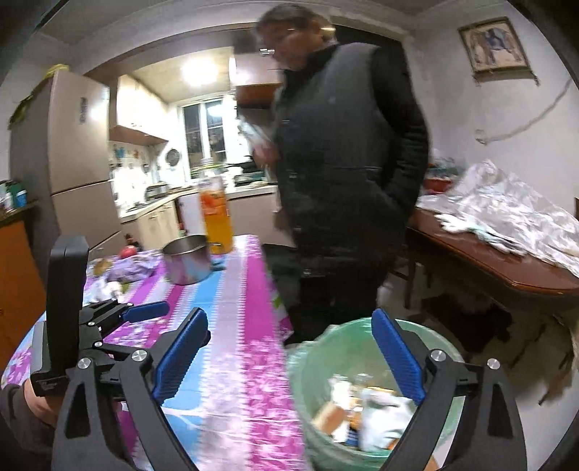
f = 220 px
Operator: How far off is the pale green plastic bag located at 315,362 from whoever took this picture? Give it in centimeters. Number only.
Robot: 30.1
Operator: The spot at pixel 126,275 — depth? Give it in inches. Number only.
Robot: 20.2
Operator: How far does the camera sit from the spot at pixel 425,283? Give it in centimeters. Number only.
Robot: 155.9
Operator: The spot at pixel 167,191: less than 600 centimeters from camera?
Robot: Yes
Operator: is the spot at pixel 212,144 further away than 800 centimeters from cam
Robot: No
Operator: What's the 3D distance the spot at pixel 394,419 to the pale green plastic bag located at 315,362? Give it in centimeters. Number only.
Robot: 15.4
